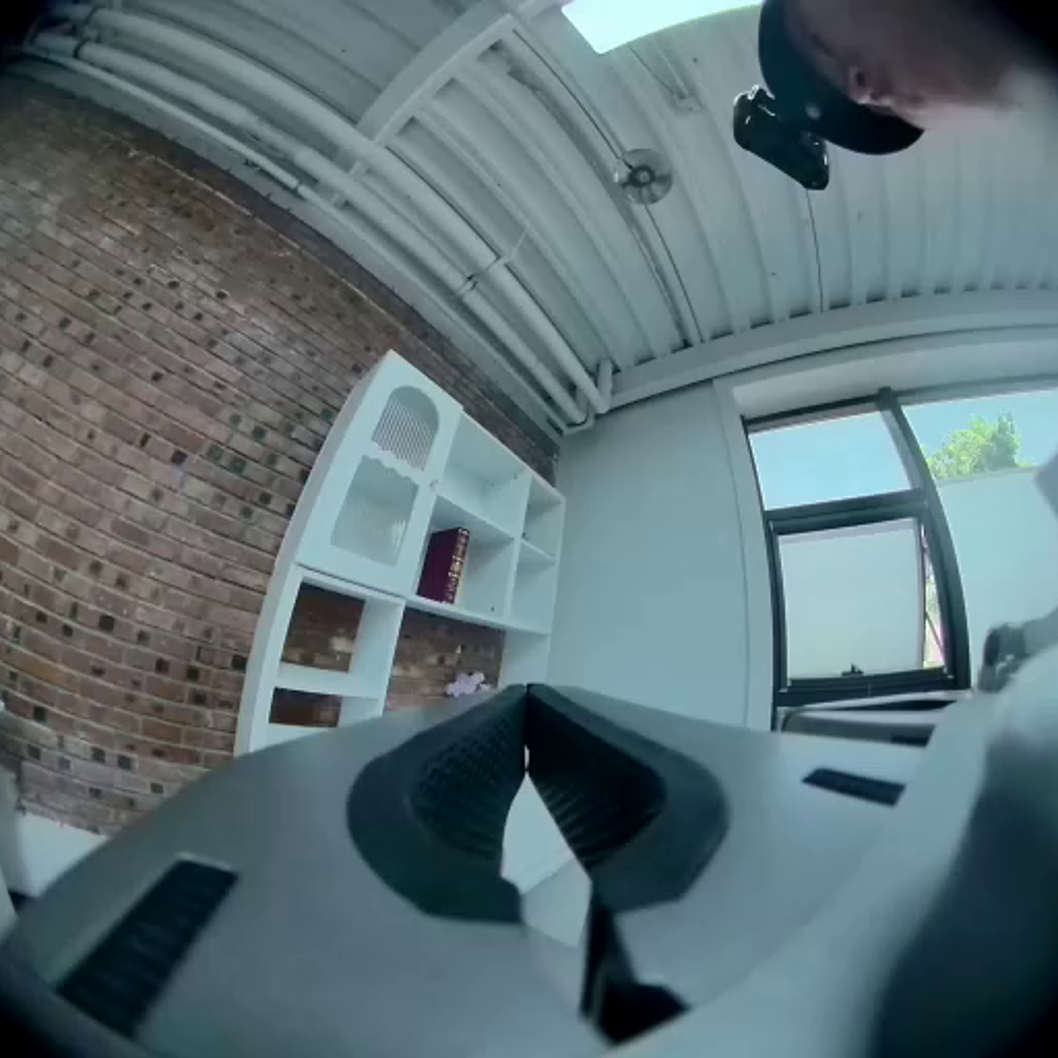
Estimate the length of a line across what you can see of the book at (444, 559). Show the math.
Physical size ≈ 24.4 cm
Opposite edges: (436, 600), (451, 530)
Size in pixels = √((451 − 436)² + (600 − 530)²) = 72 px
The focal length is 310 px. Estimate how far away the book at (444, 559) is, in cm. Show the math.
Distance = focal length × physical size ÷ size in pixels = 310 × 24.4 ÷ 72 = 105.1 cm
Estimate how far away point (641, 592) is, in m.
1.392
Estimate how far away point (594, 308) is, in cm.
148.8
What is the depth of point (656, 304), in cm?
139.9
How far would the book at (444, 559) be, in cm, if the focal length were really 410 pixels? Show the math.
Distance = focal length × physical size ÷ size in pixels = 410 × 24.4 ÷ 72 = 138.9 cm
